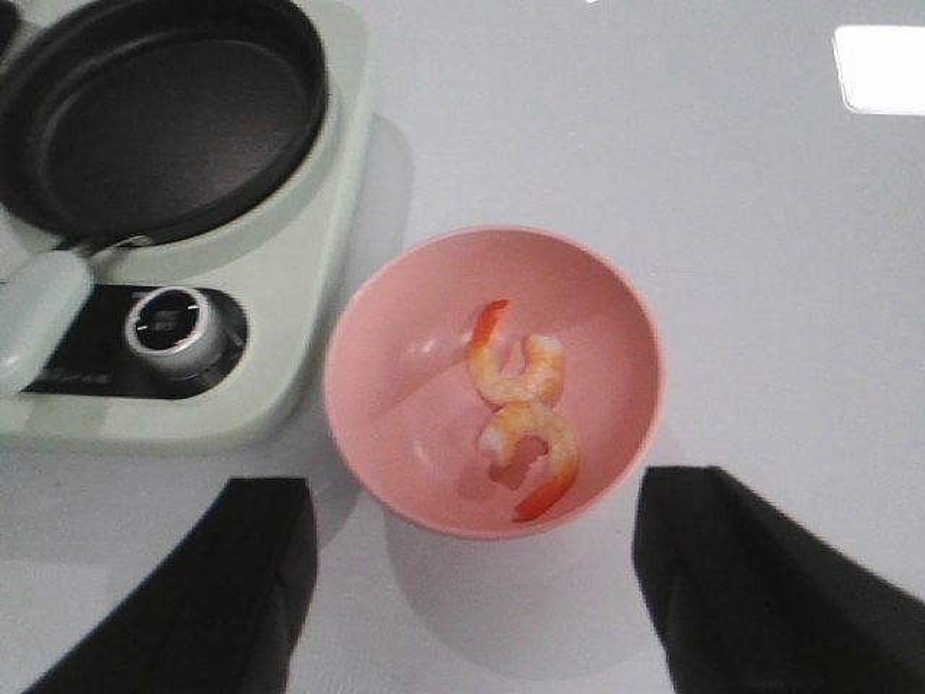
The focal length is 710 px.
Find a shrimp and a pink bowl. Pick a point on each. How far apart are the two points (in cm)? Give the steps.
Shrimp: pixel (518, 420), depth ≈ 31.3 cm
Pink bowl: pixel (409, 415), depth ≈ 31.8 cm
Gap in the image plane ≈ 4.8 cm
Depth gap = 31.8 - 31.3 = 0.5 cm
Straight-line distance = √(gap in the image plane² + depth gap²) = √(4.8² + 0.5²) = 4.8 cm
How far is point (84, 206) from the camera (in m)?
0.333
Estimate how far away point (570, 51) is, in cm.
44.5
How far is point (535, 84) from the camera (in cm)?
43.3
